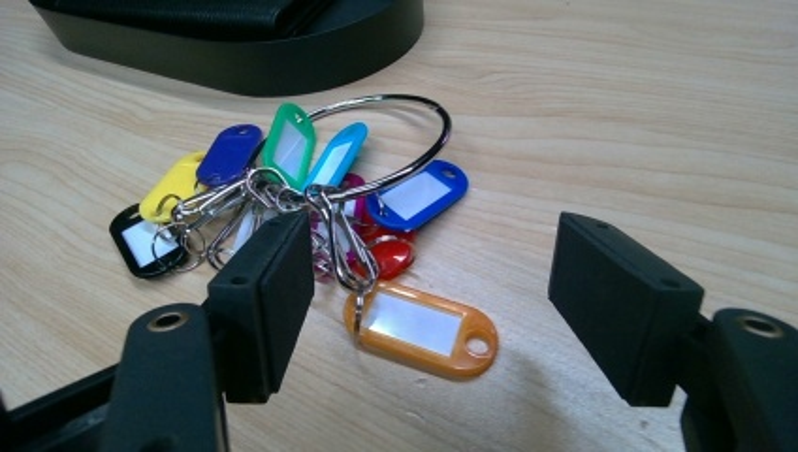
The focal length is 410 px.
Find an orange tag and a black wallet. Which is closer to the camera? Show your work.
Orange tag: pixel (422, 330), depth ≈ 12.3 cm
Black wallet: pixel (206, 19), depth ≈ 25.0 cm
Comparison: 12.3 < 25.0
Closer: orange tag
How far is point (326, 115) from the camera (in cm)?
20.4
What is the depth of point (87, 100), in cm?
23.5
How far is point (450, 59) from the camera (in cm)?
22.8
